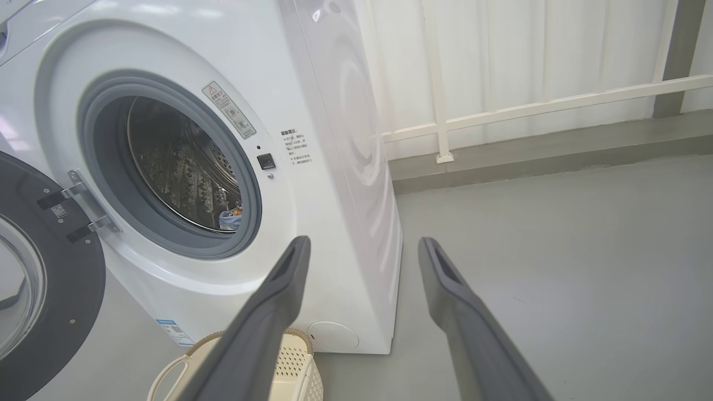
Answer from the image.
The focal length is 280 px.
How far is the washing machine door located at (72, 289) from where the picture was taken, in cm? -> It's roughly 49.1 centimetres from the lens.
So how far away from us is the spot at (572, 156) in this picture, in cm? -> I'd estimate 102.1 centimetres.
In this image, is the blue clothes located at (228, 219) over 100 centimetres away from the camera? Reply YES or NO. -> NO
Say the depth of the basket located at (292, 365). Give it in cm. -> It's about 59.4 centimetres away.
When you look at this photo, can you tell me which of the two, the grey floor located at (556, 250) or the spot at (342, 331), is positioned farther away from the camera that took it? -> The more distant is the grey floor located at (556, 250).
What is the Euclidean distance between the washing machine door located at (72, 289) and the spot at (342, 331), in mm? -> That's roughly 518 millimetres.
